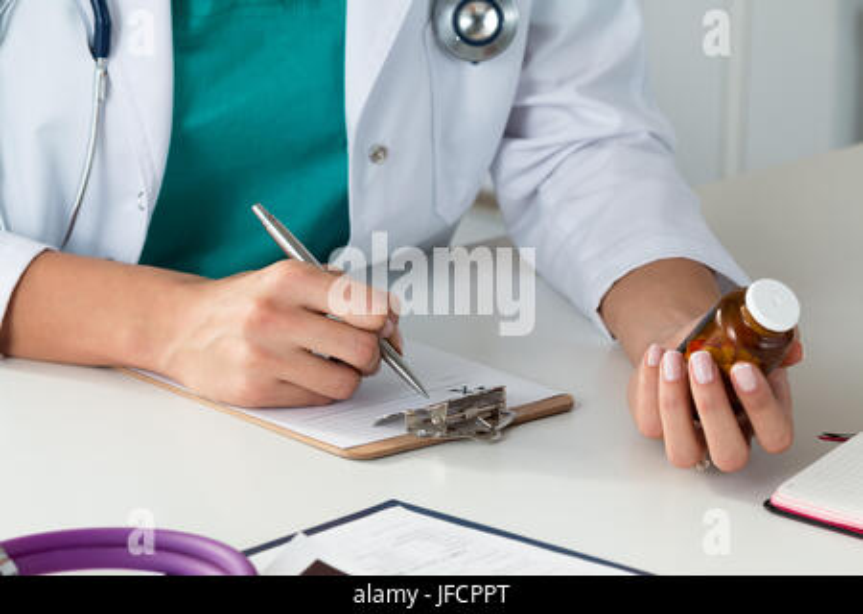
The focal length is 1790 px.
<question>From this vantage point, how far off is the amber pill bottle?
[A] 86.6 centimeters
[B] 121.9 centimeters
[C] 43.7 centimeters
[D] 61.5 centimeters</question>
<answer>A</answer>
<question>Depth estimate for the wooden clipboard, please.
[A] 90.8 centimeters
[B] 50.6 centimeters</question>
<answer>A</answer>
<question>Find the distance between the clipboard metal clip and the camera.
[A] 93.5 centimeters
[B] 172.1 centimeters</question>
<answer>A</answer>
<question>Find the distance between the printed form on desk at column 392, row 400 and the camera.
[A] 45.0 centimeters
[B] 97.1 centimeters
[C] 209.5 centimeters</question>
<answer>B</answer>
